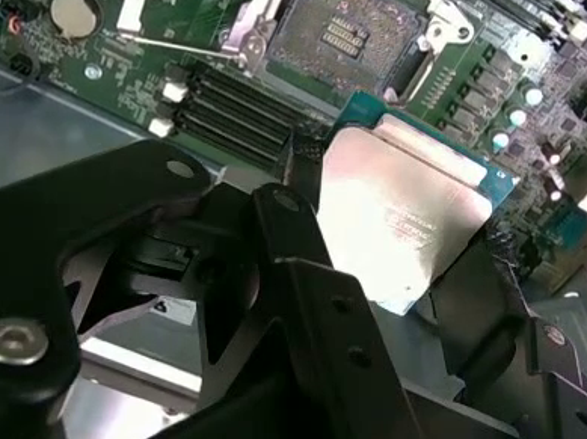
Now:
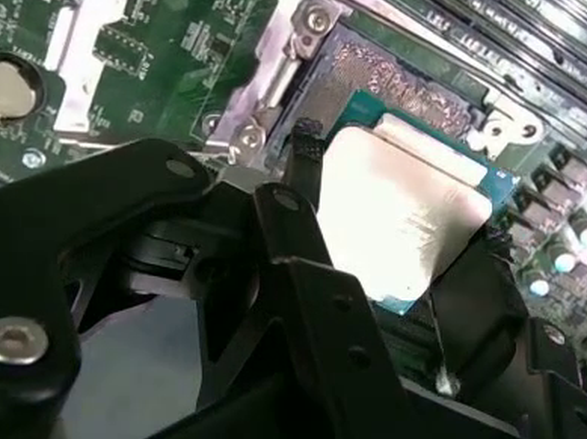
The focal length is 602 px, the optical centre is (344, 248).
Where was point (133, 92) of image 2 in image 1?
[167, 15]
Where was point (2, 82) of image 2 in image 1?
[71, 10]
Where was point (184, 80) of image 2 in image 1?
[204, 3]
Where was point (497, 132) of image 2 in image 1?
[437, 32]
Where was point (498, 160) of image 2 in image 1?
[443, 58]
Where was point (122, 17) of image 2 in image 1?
out of view
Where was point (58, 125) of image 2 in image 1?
[120, 24]
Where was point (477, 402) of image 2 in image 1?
on the gripper
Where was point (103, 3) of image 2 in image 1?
out of view
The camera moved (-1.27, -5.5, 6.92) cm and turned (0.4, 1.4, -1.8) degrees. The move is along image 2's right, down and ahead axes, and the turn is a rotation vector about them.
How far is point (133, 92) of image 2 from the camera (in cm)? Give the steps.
In image 1: (167, 15)
Lens distortion: small
With the camera's turn undone = (167, 15) rotated by (-0.4, -1.4, 1.8) degrees = (159, 12)
Shift in y = 12 - 92 = -80 px
Pixels from centre = 12 - 248 = -236 px
Depth = (focal length * move down - pixels from centre * move ahead) / shift = (602 * (-5.5) - (-236) * 6.92) / (-80) = (-3311 - (-1633.12)) / (-80) = -1677.88 / (-80) = 21.0 cm
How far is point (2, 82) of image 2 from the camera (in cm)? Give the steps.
In image 1: (71, 10)
Lens distortion: small
With the camera's turn undone = (71, 10) rotated by (-0.4, -1.4, 1.8) degrees = (62, 3)
Shift in y = 3 - 82 = -79 px
Pixels from centre = 3 - 248 = -245 px
Depth = (focal length * move down - pixels from centre * move ahead) / shift = (602 * (-5.5) - (-245) * 6.92) / (-79) = (-3311 - (-1695.4)) / (-79) = -1615.6 / (-79) = 20.5 cm
